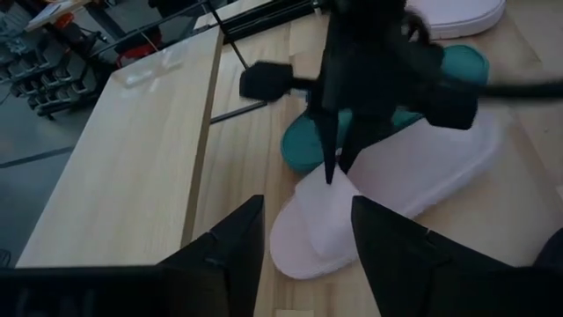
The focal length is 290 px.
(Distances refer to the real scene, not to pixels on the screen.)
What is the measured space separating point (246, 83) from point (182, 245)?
0.135m

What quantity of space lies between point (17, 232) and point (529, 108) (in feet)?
9.584

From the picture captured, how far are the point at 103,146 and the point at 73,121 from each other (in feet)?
10.073

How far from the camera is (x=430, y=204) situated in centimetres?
29.3

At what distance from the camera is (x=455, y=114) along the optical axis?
0.658 feet

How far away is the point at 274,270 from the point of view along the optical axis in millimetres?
322

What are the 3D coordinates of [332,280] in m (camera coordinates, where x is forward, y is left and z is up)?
(0.293, -0.050, -0.123)

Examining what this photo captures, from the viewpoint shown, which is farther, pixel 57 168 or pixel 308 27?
pixel 57 168

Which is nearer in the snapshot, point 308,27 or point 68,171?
point 68,171

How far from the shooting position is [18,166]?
8.737ft

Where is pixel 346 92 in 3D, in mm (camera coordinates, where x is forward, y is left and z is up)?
(176, -39, 43)

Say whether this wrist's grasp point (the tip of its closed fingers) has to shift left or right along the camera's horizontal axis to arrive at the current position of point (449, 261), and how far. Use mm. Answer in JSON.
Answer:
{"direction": "right", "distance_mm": 25}

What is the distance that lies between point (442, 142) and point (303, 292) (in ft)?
0.752

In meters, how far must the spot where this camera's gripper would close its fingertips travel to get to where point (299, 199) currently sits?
0.217

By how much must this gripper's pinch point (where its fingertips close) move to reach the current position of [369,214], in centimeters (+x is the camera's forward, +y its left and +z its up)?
(-2.1, -1.7, 0.2)

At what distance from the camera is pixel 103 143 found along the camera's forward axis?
32.7 centimetres

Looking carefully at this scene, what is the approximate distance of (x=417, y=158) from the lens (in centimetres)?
32.7

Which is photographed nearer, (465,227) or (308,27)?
(465,227)

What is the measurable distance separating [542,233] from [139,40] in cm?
283.9

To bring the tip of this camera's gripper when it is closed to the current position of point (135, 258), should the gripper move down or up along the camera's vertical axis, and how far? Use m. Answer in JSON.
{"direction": "down", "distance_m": 0.056}

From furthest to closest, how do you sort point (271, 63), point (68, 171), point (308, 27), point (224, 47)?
point (224, 47), point (308, 27), point (68, 171), point (271, 63)

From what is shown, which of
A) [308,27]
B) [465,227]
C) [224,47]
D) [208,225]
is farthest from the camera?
[224,47]

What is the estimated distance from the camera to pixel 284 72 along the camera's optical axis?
0.232 m

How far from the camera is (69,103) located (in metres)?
2.673

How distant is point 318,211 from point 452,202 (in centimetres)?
13.7

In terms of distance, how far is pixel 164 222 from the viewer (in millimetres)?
228

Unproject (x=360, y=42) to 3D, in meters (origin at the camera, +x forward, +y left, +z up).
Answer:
(0.169, -0.046, 0.071)
